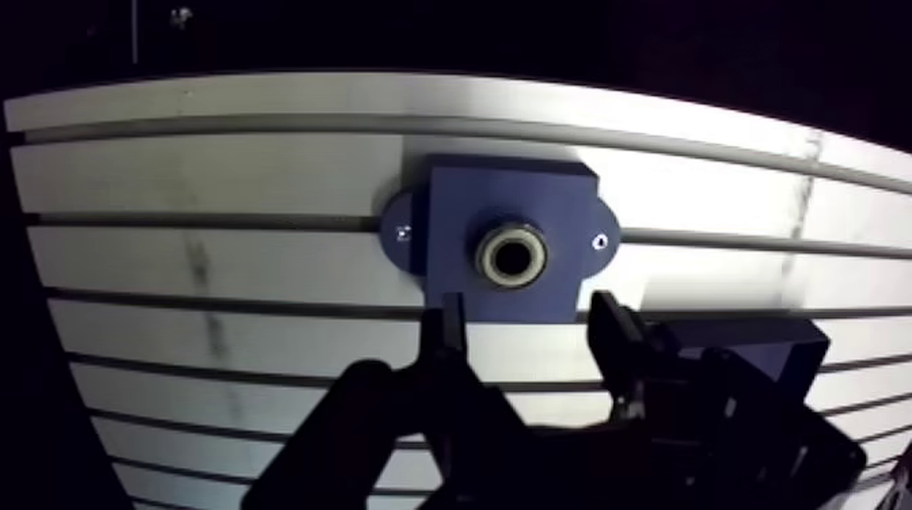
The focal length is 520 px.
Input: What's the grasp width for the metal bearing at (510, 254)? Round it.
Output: roughly 0.03 m
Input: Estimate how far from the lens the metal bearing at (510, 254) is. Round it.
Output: roughly 0.23 m
